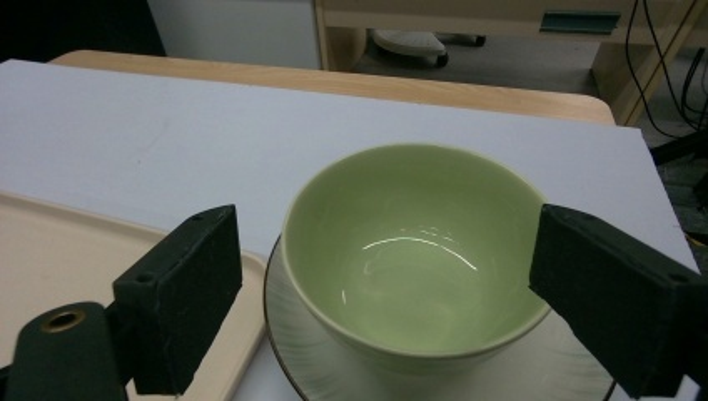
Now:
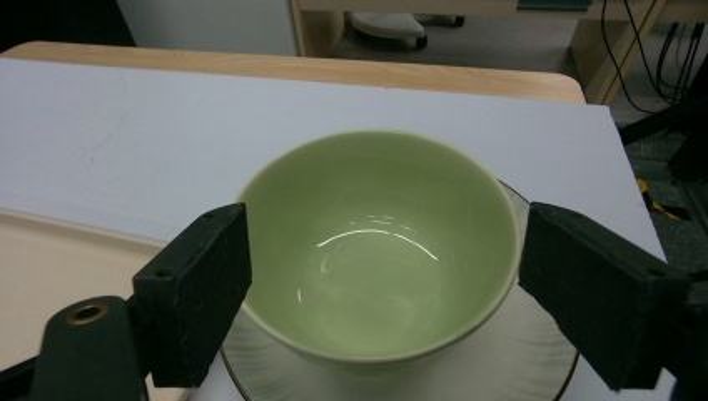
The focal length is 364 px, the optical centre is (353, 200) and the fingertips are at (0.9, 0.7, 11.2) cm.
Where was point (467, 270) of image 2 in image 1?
[508, 280]
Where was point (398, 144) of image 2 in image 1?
[442, 157]
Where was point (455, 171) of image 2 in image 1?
[498, 185]
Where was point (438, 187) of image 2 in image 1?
[480, 200]
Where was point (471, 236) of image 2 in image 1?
[514, 248]
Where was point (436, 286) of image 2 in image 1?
[476, 295]
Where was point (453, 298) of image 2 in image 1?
[494, 307]
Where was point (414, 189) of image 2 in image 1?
[456, 201]
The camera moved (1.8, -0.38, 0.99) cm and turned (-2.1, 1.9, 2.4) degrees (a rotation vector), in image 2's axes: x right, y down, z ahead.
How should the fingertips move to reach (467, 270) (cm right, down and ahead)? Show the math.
Same point in image 1: (508, 280)
Lens distortion: small
Corrected for the turn = (508, 280) rotated by (2.1, -1.9, -2.4) degrees = (496, 259)
Disparity in x = 496 − 467 = 29 px
Pixels from centre = 496 − 353 = 143 px
Depth = (focal length × move right − pixels from centre × move ahead) / disparity = (364 × 1.8 − 143 × 0.99) / 29 = (655.2 − 141.57) / 29 = 513.63 / 29 = 17.7 cm
Right of the camera = (x − centre x) × depth / focal length = (467 − 353) × 17.7 / 364 = 5.5 cm
Down from the camera = (y − centre y) × depth / focal length = (270 − 200) × 17.7 / 364 = 3.4 cm
From the fingertips = (right, down, depth) − fingertips = (5.5, 3.4, 17.7) − (0.9, 0.7, 11.2) = (4.6, 2.7, 6.5) cm
Between the fingers? no
